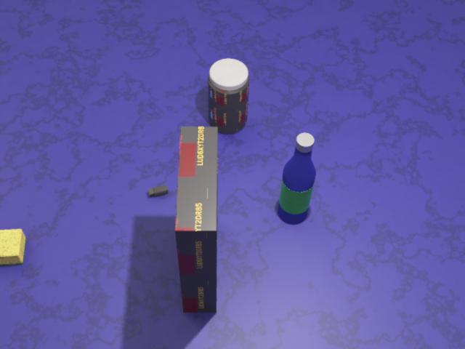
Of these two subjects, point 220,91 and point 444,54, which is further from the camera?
point 444,54

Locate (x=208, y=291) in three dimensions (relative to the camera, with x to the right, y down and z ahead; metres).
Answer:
(-0.041, 0.198, 1.096)

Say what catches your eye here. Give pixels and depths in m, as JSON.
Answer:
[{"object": "plug", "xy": [158, 190], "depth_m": 1.298}, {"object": "jar", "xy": [228, 95], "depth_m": 1.303}]

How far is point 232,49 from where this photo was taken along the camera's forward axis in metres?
1.562

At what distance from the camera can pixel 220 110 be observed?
4.416ft

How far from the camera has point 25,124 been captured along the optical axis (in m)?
1.412

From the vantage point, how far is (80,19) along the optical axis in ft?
5.284

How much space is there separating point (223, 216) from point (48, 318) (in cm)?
37.8

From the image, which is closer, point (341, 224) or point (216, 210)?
point (216, 210)

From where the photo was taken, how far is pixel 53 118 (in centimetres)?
142.4

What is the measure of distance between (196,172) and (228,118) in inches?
15.36

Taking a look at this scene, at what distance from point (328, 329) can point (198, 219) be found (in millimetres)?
370

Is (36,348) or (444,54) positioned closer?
(36,348)

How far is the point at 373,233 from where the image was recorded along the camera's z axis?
1271 millimetres

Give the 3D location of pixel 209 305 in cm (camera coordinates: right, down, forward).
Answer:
(-4.0, 22.9, 113.9)

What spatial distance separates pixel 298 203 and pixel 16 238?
1.733ft

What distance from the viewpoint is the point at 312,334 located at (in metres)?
1.147

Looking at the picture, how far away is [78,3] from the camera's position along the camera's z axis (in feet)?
5.403
